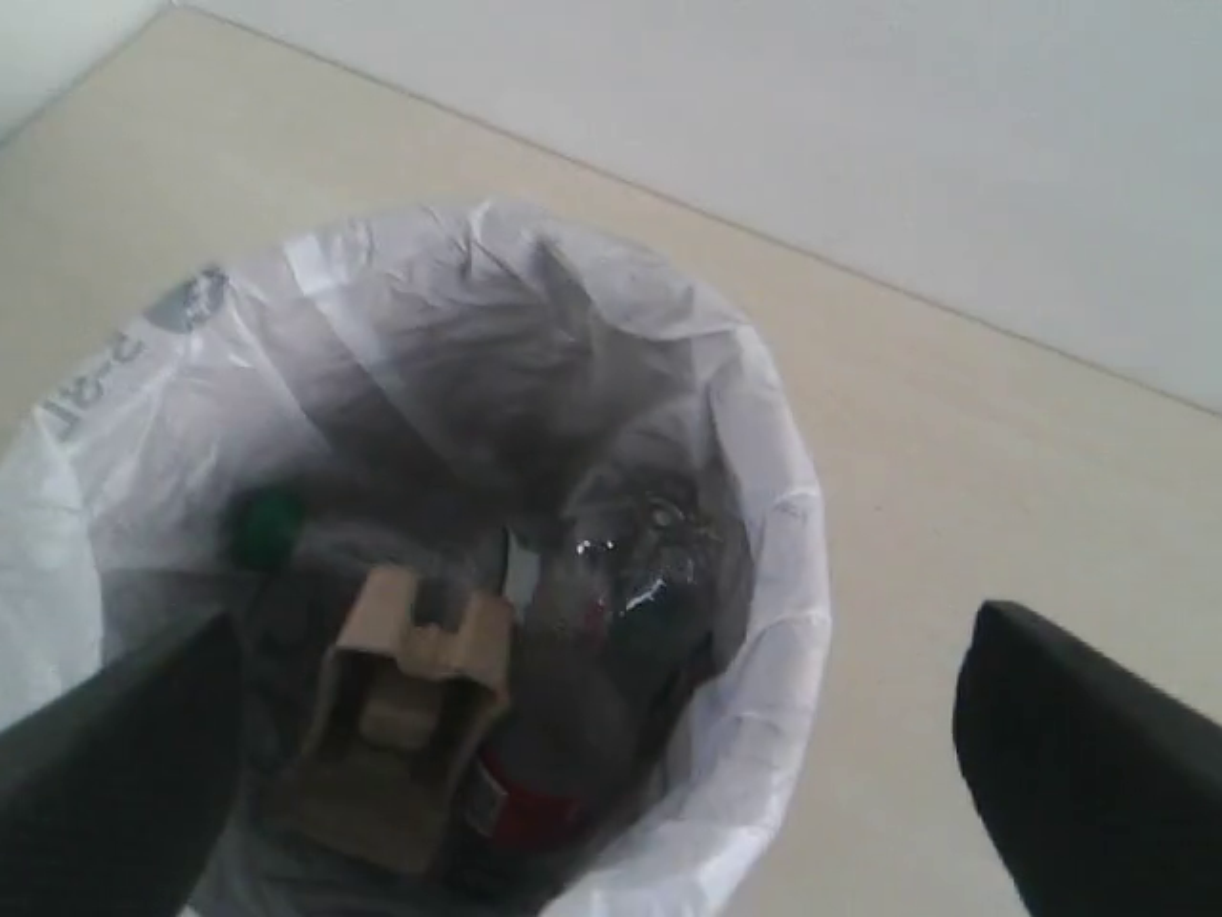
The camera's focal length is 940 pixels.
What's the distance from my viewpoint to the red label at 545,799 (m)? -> About 0.349 m.
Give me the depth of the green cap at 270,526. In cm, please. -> Its depth is about 38.0 cm.
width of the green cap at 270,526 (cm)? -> It's about 2.9 cm across.
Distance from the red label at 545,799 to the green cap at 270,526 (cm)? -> I get 15.2 cm.
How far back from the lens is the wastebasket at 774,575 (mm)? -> Somewhere near 242 mm.
